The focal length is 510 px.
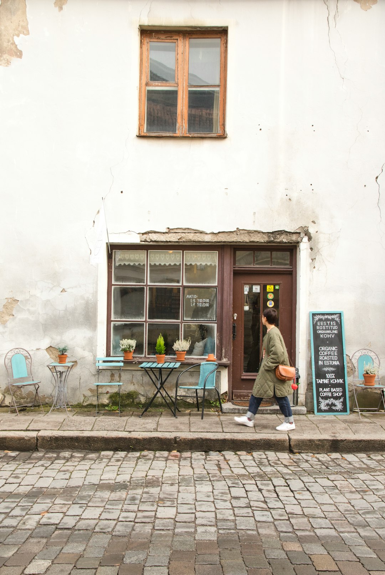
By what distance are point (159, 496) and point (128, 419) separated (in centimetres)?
230

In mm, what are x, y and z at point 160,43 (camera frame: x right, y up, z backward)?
(-491, 3796, -7875)

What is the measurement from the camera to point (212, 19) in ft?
25.2

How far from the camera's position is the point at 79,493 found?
4.74 m

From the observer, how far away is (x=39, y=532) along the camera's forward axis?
3.94 meters

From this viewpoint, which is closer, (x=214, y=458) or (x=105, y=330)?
(x=214, y=458)

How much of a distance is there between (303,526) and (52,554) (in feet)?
6.40

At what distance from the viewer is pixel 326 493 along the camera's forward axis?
477cm

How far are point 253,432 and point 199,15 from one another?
6159 millimetres

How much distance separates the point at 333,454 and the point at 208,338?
8.53ft

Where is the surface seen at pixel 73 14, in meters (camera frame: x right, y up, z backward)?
(-1.81, 4.17, -7.73)

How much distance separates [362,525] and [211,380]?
10.7ft

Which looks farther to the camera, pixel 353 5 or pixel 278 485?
pixel 353 5

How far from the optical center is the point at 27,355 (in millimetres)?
7695

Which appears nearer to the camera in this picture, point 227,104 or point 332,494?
point 332,494

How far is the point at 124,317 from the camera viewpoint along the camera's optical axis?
789cm

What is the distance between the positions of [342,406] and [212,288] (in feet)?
8.55

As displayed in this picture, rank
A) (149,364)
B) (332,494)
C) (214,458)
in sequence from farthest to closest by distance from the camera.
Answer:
(149,364) > (214,458) > (332,494)

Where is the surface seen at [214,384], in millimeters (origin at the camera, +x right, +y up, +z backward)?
(303, -1368, -7109)

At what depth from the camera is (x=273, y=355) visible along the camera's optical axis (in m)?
6.37

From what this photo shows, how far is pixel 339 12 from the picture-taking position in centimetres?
765

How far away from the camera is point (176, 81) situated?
311 inches

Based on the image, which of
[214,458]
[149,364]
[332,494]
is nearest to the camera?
[332,494]
